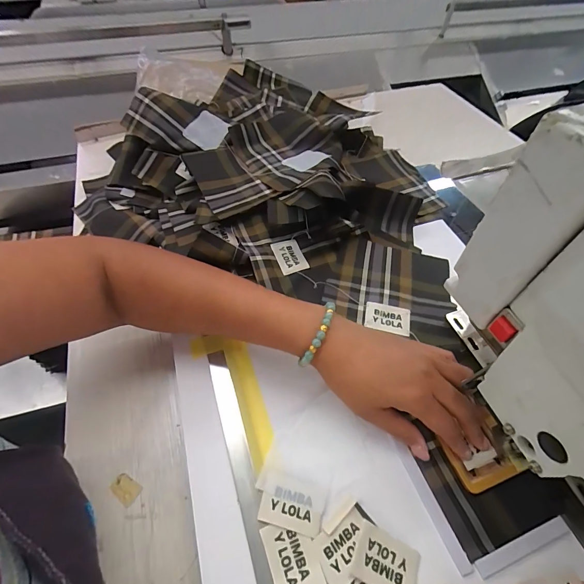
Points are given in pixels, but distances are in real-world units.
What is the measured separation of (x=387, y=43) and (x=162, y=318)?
118.5 cm

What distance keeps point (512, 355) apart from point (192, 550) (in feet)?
0.914

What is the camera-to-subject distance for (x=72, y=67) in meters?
0.806

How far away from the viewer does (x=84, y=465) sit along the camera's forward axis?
29.8cm

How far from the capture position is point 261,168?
48.1 centimetres

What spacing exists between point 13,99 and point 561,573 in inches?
48.77

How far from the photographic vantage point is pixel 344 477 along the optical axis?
0.909 feet

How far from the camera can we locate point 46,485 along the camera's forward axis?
8.50 inches

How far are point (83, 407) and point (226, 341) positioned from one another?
0.503ft

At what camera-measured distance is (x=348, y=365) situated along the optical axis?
0.275 m

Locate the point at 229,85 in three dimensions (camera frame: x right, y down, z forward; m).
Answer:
(-0.103, -0.342, 0.549)

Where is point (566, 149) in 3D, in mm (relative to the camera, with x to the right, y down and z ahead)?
(121, -63, 147)

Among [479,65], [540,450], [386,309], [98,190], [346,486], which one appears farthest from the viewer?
[479,65]

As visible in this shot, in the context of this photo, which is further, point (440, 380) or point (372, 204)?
point (372, 204)

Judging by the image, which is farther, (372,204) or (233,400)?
(372,204)

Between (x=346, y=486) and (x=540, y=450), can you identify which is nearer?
(x=540, y=450)

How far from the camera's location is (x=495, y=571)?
0.244 m

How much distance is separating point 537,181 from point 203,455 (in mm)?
323

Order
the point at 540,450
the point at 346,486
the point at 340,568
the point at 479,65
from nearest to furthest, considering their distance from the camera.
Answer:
the point at 540,450 < the point at 340,568 < the point at 346,486 < the point at 479,65

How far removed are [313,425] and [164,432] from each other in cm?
14.4

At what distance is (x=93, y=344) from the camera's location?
14.46 inches

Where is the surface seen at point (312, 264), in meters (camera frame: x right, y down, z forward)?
(0.026, -0.034, 0.411)

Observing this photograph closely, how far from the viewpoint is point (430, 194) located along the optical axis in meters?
0.509
